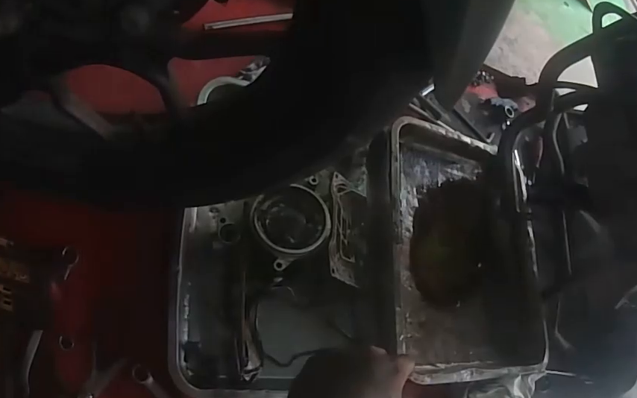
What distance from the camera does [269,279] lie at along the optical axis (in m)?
0.542

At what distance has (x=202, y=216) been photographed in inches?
21.55

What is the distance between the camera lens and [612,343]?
27.19 inches

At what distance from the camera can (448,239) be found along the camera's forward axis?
27.61 inches

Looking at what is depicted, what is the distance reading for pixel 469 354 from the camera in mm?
627

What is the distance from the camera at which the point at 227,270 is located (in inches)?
20.22

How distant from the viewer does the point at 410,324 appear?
0.605 meters
